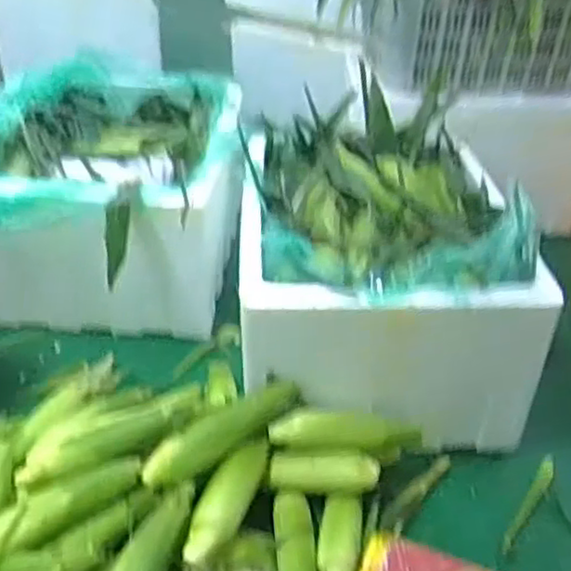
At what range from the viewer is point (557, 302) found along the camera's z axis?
0.955 meters

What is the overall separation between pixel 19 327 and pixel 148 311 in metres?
0.250

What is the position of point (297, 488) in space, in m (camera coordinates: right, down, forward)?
(0.018, 0.294, 0.972)

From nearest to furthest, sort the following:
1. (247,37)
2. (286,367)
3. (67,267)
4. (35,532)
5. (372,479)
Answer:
(35,532), (372,479), (286,367), (67,267), (247,37)

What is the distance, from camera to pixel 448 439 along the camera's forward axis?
1077mm

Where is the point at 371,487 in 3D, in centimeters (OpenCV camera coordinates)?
(12.5, 29.3, 96.9)

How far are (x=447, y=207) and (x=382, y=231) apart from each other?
0.153m

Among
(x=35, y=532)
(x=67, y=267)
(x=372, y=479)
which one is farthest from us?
(x=67, y=267)

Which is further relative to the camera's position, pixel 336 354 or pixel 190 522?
pixel 336 354

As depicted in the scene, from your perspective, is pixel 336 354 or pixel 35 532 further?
pixel 336 354

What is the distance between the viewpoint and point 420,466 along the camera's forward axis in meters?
1.070

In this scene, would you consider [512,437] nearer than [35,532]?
No

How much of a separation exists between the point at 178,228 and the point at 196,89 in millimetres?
575

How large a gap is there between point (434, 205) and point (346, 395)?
377mm

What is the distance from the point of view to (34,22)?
75.66 inches

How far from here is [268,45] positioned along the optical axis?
2106 mm

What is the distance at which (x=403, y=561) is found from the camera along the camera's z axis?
0.720 meters

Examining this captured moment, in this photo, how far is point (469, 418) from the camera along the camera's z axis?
3.449 ft

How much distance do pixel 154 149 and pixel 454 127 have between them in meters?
0.714

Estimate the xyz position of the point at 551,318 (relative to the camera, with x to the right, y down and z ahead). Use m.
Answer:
(0.388, 0.049, 0.969)

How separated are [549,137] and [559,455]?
2.519ft

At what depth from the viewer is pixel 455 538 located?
102.3 cm

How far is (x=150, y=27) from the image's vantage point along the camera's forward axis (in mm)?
2005
